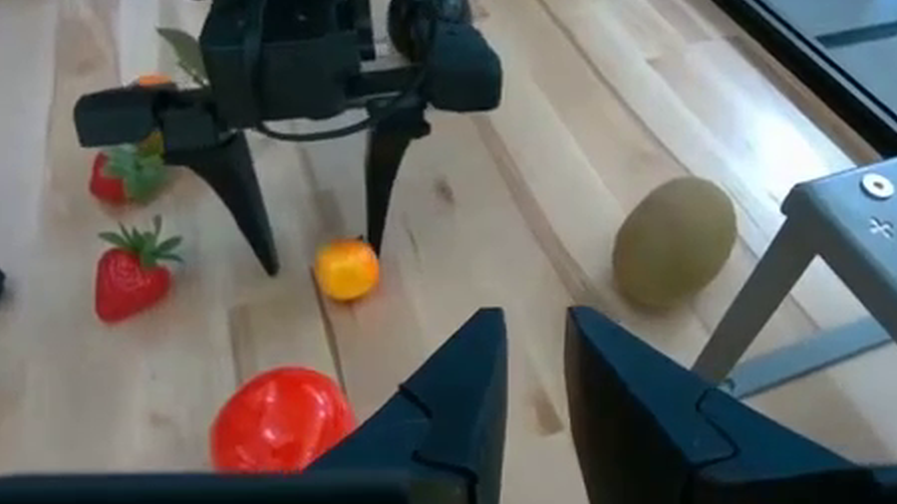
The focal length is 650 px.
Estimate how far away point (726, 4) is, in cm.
52.4
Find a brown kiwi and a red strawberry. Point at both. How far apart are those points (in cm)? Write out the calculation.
Brown kiwi: pixel (678, 234), depth ≈ 30.5 cm
Red strawberry: pixel (134, 281), depth ≈ 29.8 cm
Difference in the image plane ≈ 25.3 cm
Depth difference = 30.5 - 29.8 = 0.7 cm
Total distance = sqrt(difference in the image plane^2 + depth difference^2) = sqrt(25.3^2 + 0.7^2) = 25.3 cm
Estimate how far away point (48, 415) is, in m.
0.277
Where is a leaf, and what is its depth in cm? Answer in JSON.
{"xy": [182, 42], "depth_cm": 37.7}
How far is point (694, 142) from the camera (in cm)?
41.5
